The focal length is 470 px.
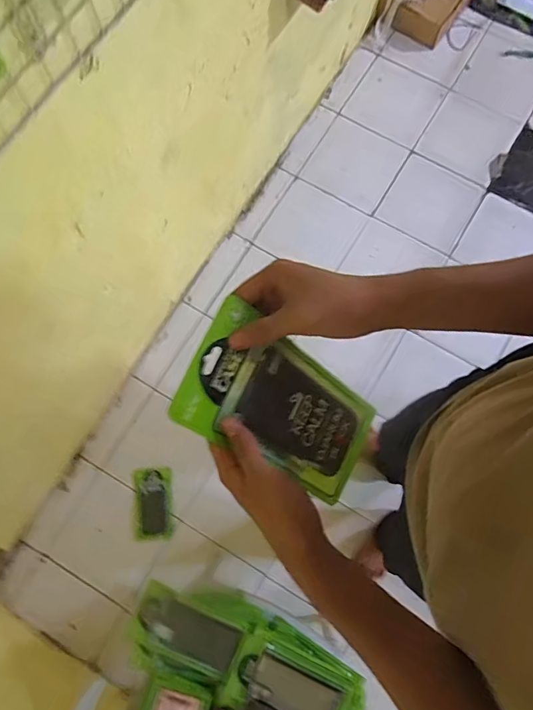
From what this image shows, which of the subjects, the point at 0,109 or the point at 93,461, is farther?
the point at 93,461

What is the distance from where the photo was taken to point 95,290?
1147 millimetres

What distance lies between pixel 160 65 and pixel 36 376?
720mm

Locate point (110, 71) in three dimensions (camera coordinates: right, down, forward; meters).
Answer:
(-0.264, -0.474, 0.854)

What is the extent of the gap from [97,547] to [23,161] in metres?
1.03

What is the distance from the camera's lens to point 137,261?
120.9 centimetres

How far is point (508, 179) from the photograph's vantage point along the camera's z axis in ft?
5.45

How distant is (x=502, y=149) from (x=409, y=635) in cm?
179.8

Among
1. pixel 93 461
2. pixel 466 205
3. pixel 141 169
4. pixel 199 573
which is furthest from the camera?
pixel 466 205

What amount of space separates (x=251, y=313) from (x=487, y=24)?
2.02 m

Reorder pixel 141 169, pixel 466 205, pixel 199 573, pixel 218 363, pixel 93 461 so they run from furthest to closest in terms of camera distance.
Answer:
pixel 466 205
pixel 93 461
pixel 199 573
pixel 141 169
pixel 218 363

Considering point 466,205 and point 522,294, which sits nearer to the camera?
point 522,294

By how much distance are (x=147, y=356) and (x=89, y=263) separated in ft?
1.56

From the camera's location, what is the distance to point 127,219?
3.581ft

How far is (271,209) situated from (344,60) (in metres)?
0.63

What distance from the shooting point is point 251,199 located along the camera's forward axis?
1.64 m

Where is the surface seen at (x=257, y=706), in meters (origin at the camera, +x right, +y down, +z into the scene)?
(-0.016, 0.610, 0.755)

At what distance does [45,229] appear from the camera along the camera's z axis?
0.94 metres

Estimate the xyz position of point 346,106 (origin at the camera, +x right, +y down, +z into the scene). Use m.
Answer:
(0.281, -0.857, 1.741)

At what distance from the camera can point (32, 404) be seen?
1.17 m

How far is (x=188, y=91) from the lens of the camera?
1.05 m

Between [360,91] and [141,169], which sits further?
[360,91]

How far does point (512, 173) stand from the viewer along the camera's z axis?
1.67m
